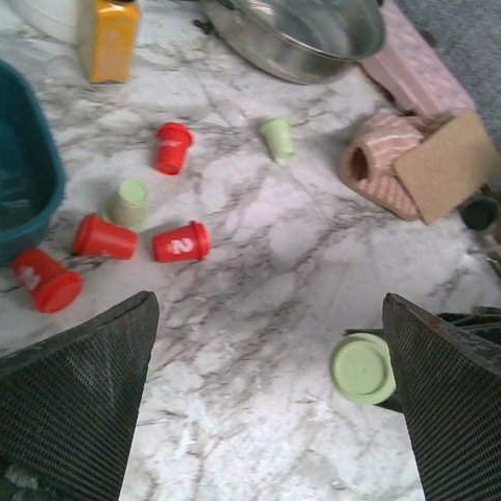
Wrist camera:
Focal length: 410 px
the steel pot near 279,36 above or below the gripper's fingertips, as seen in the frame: above
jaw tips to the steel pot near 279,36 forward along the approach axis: 40.5 cm
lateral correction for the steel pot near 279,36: right
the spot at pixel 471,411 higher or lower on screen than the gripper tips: lower
